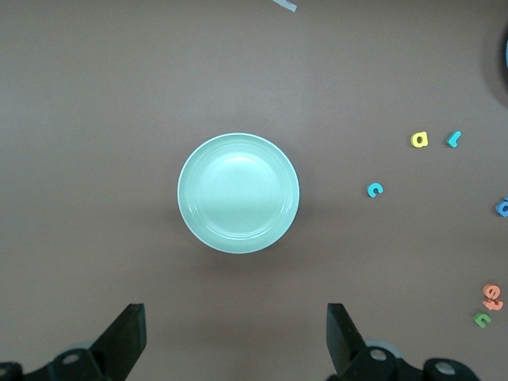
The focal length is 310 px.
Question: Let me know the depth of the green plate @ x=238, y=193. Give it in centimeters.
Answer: About 51.9 centimeters

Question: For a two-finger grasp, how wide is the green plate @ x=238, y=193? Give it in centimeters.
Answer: About 19.8 centimeters

